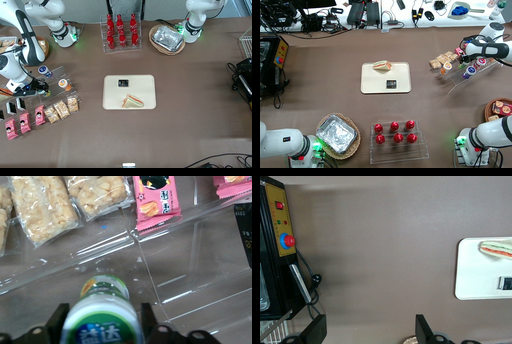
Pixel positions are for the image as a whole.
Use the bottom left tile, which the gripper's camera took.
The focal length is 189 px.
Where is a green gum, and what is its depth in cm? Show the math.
Pixel: (102, 333)
Edges: (66, 318), (137, 318)
Apparent size = 137 - 66 = 71 px
Real size ≈ 4.7 cm
Distance = focal length * real size / apparent size = 189 * 4.7 / 71 = 12.5 cm
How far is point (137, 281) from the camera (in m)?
0.290
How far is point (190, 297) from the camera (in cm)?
29.5
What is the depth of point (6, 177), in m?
0.274
